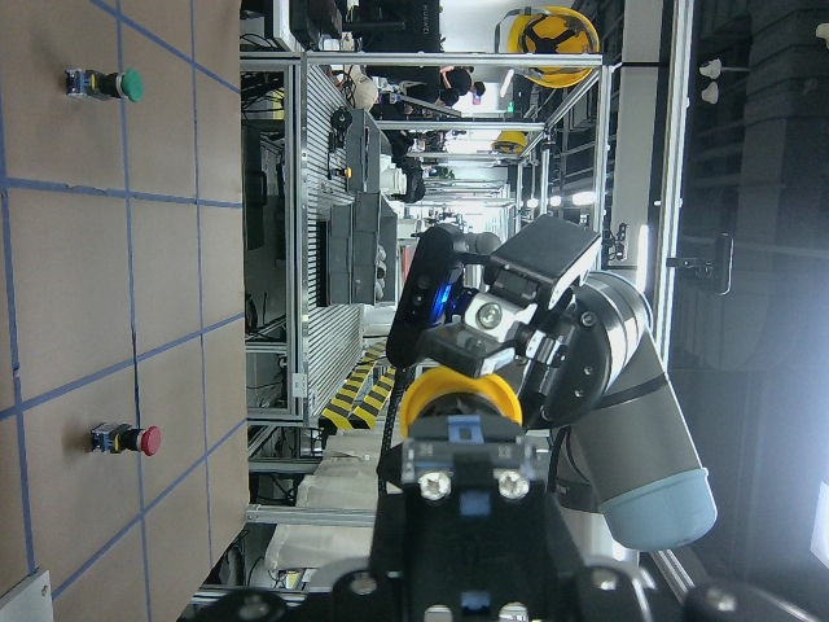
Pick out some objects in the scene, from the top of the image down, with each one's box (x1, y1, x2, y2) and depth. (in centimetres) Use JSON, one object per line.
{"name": "green push button", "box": [120, 69, 144, 102], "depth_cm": 71.7}
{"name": "red push button", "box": [140, 426, 162, 456], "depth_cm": 78.7}

